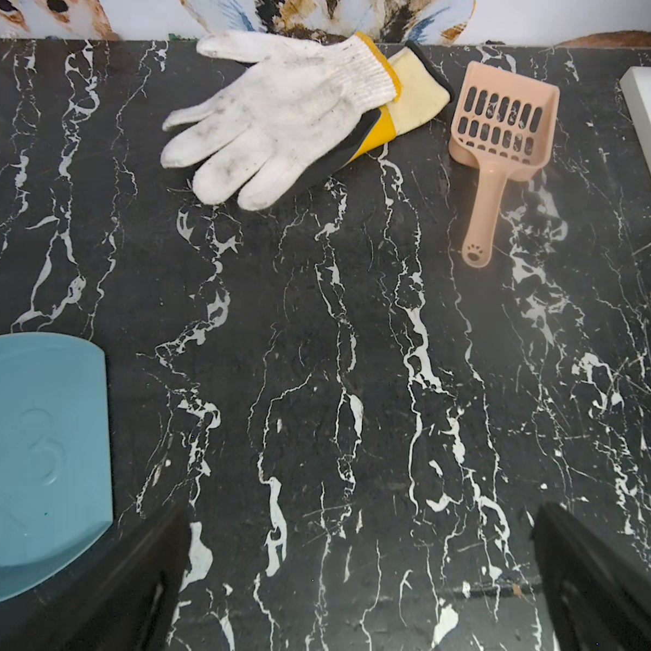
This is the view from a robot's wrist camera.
Q1. If this photo were printed and then turned round through a full circle, which side would the smooth orange handle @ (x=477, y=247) be on, right or left?
A1. right

Q2. In the unaltered camera image, is the smooth orange handle to the right or left of the gripper?
A2. right

